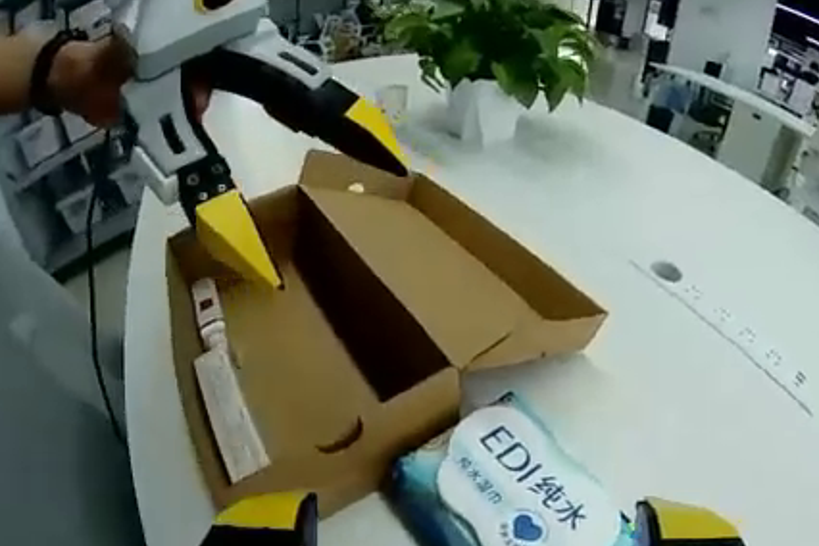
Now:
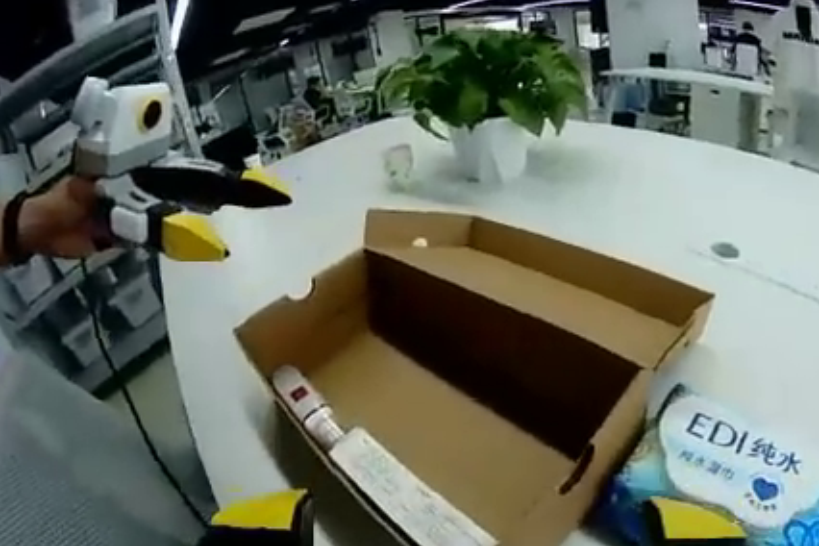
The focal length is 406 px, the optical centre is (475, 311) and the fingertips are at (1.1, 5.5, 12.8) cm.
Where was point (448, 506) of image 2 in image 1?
[251, 427]
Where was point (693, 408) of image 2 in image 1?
[500, 420]
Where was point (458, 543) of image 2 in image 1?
[245, 457]
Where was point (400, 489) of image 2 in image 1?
[228, 403]
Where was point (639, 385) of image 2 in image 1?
[441, 380]
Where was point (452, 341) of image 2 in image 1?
[342, 288]
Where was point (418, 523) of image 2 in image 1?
[227, 433]
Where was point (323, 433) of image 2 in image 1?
[210, 342]
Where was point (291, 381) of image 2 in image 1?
[204, 292]
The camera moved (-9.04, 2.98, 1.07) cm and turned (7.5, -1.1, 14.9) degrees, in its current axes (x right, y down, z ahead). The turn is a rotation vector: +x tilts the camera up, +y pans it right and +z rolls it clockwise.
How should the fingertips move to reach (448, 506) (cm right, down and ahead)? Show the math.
Match in image 1: (251, 427)
Lens distortion: too large to triangulate
Estimated depth: about 18.9 cm
Right of the camera: about -1.3 cm
Down from the camera: about 9.9 cm
Offset = (right, down, depth) - fingertips = (-1.3, 9.9, 18.9) - (1.1, 5.5, 12.8) = (-2.4, 4.4, 6.1) cm
Between the fingers? no
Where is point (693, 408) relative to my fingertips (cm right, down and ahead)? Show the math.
Match in image 1: (500, 420)
Lens distortion: too large to triangulate
Estimated depth: about 21.2 cm
Right of the camera: about 12.9 cm
Down from the camera: about 5.8 cm
Offset = (right, down, depth) - fingertips = (12.9, 5.8, 21.2) - (1.1, 5.5, 12.8) = (11.8, 0.3, 8.4) cm
Between the fingers? no
